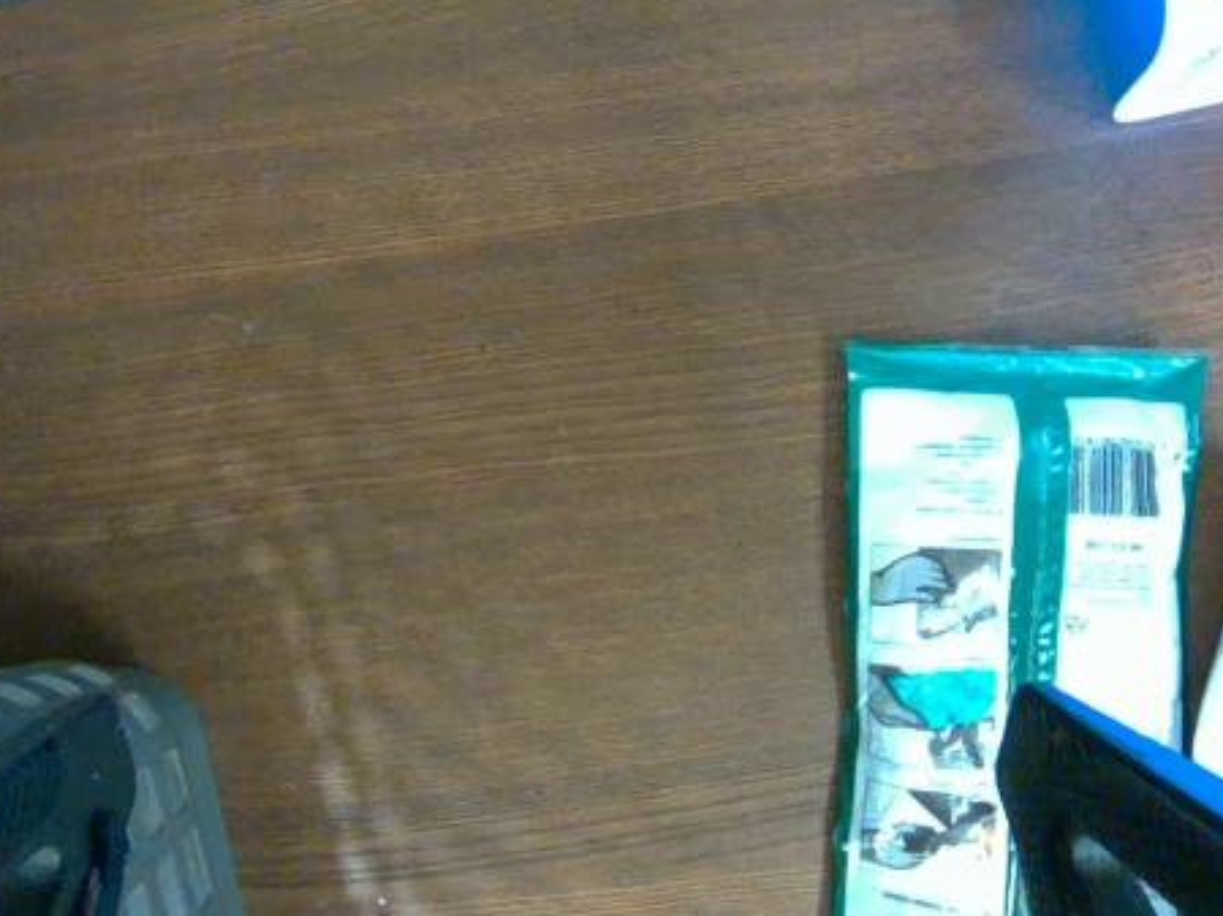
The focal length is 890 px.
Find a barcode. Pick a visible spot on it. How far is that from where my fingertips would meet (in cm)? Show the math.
Where the fingertips would meet: at (563, 741), depth ≈ 9.5 cm
Barcode: at (1115, 471), depth ≈ 34.5 cm
Forward = object depth − fingertip depth = 34.5 − 9.5 = 25.0 cm
Right of the fingertips ≈ 21.5 cm
Down from the fingertips ≈ -1.7 cm
Total distance = √(forward² + right² + down²) = √(25.0² + 21.5² + (-1.7)²) = 33.0 cm
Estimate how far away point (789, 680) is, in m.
0.367
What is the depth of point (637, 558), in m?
0.373
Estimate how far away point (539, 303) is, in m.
0.380
